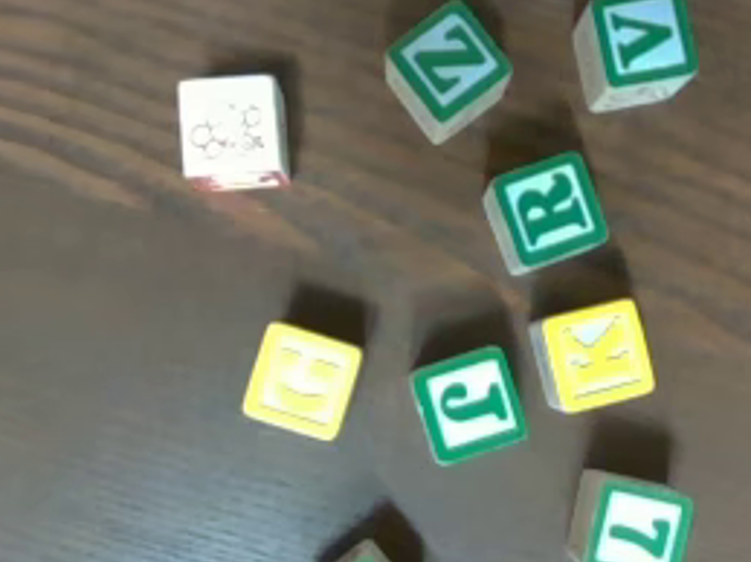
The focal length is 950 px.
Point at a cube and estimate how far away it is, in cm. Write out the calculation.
Position in the image: (450, 65)
Edges: (403, 105), (491, 39)
Span in the image = sqrt((491 - 403)^2 + (105 - 39)^2) = 110 px
Real span: about 3.4 cm
Depth = focal length * real span / span in the image = 950 * 3.4 / 110 = 29.4 cm
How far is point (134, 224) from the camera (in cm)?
31.9
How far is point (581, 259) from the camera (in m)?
0.323
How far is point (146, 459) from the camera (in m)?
0.316
